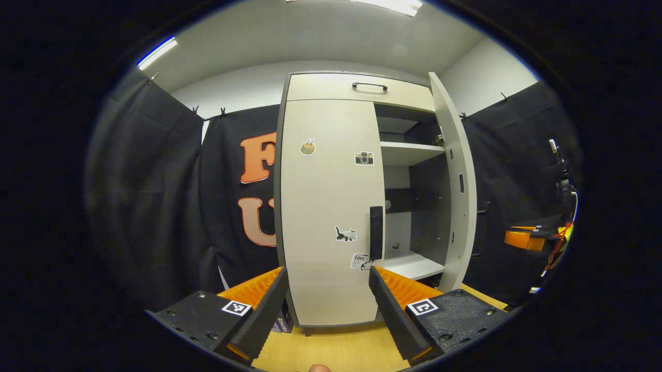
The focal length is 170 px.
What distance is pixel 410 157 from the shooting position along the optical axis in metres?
0.553

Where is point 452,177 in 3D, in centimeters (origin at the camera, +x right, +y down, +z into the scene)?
(36.7, -3.8, 39.9)

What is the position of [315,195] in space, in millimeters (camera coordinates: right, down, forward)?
(-37, 17, 385)

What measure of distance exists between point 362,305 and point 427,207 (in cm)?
46.9

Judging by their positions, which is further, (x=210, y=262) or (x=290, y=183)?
(x=210, y=262)

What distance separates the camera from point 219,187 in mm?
827

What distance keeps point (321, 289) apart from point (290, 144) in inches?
17.46

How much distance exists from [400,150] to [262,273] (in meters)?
1.025

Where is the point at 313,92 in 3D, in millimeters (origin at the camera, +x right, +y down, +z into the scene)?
(-52, -329, 421)

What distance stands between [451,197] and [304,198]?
0.450 m

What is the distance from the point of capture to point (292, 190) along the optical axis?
1.251 feet

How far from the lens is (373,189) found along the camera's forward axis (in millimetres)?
395

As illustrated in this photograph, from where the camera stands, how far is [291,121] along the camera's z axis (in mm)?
402

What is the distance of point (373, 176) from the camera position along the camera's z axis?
0.398m

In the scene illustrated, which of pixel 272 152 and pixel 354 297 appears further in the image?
pixel 272 152

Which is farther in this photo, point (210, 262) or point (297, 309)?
point (210, 262)

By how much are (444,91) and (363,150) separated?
1.188ft

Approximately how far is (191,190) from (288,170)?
0.742 m

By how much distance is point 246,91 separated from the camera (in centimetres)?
112.6

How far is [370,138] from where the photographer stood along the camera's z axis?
40.9cm

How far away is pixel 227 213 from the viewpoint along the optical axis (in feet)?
2.766
